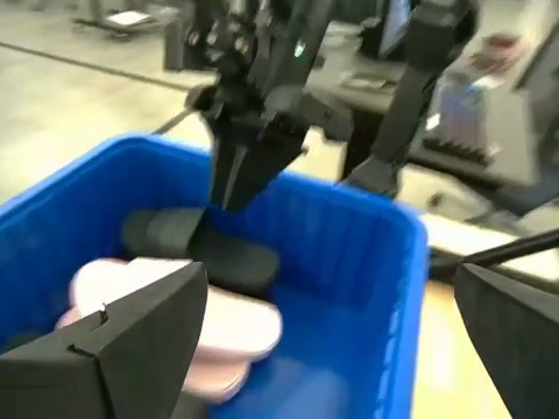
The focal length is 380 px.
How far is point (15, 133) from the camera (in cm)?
233.8
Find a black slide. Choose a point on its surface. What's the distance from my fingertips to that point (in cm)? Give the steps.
Where the fingertips would meet: at (334, 279), depth ≈ 11.0 cm
Black slide: at (170, 234), depth ≈ 49.6 cm
Ahead = object depth − fingertip depth = 49.6 − 11.0 = 38.6 cm
Right of the fingertips ≈ -17.9 cm
Down from the fingertips ≈ 0.9 cm
Distance = √(ahead² + right² + down²) = √(38.6² + (-17.9)² + 0.9²) = 42.6 cm
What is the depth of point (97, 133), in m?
2.422
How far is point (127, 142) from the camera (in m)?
0.514
